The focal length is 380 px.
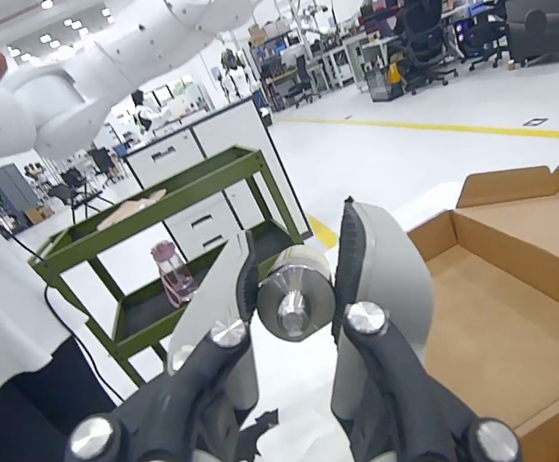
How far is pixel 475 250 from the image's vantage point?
1.763 feet

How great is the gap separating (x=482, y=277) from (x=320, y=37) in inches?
251.33

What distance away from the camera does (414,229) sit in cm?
56.5

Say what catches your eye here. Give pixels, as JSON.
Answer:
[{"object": "small metal cylinder", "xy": [292, 298]}]

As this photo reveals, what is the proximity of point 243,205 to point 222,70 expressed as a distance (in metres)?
4.78

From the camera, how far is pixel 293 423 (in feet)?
1.16

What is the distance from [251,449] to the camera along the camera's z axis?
0.35 meters

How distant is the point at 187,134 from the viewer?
85.82 inches

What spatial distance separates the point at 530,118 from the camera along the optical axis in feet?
7.65

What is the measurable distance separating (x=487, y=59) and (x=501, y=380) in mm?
5110

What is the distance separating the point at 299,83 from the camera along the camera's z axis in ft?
21.81

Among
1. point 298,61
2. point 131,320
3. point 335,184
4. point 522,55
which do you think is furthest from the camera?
point 298,61

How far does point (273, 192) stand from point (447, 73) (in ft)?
13.15

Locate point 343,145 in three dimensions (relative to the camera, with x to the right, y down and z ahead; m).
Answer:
(0.606, -0.847, 3.775)

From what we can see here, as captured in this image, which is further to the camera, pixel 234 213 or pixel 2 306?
pixel 234 213

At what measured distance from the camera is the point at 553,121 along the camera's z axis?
7.048 feet

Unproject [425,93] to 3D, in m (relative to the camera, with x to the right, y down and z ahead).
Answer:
(1.625, -1.561, 4.161)

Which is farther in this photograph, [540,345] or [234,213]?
[234,213]
